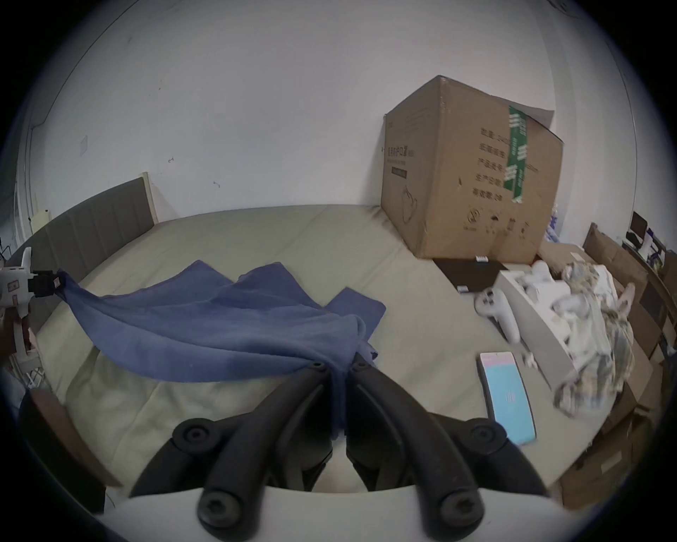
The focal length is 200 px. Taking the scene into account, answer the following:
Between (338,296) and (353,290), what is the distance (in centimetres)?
3.7

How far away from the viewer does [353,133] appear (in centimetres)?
84.1

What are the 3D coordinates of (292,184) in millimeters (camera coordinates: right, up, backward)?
(-243, 455, -975)

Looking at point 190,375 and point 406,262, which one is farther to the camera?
point 406,262

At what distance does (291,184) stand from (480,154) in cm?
87.3

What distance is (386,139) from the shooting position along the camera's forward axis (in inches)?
32.09

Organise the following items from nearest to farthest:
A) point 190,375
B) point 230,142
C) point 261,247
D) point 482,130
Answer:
point 190,375, point 482,130, point 261,247, point 230,142

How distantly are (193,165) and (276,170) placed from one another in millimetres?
539

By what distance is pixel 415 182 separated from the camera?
52.3 centimetres

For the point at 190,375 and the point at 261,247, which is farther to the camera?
the point at 261,247

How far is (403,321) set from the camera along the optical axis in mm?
329

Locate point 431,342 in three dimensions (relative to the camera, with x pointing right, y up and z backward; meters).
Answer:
(0.149, -0.114, -0.287)

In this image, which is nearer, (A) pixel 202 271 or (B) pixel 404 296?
(B) pixel 404 296

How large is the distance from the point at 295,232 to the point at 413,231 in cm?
38.5

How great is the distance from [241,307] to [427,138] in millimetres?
580

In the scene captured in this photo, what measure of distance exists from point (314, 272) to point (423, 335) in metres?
0.269

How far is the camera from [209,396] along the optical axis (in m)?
0.191

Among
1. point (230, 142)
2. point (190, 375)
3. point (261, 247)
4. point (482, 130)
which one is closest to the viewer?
point (190, 375)

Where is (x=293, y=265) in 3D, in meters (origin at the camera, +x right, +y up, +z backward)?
(-0.108, 0.014, -0.479)

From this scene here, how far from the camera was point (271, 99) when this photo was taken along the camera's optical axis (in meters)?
0.722

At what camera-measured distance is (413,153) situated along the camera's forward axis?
1.713 ft

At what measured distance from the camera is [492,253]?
512mm

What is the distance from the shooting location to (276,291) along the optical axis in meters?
0.362
